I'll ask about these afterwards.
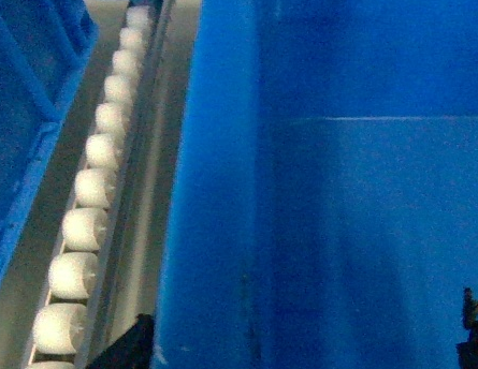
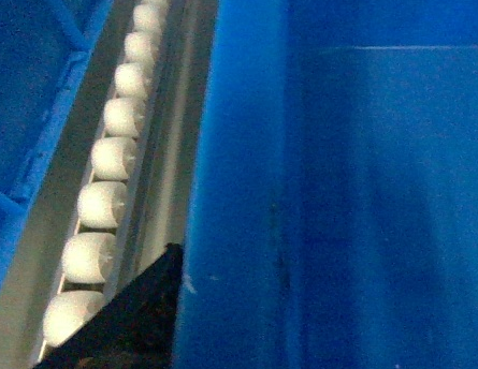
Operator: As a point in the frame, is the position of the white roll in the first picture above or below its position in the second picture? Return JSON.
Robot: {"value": "below"}
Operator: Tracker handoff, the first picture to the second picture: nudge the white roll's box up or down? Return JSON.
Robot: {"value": "up"}
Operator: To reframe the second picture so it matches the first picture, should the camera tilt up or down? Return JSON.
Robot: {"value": "up"}
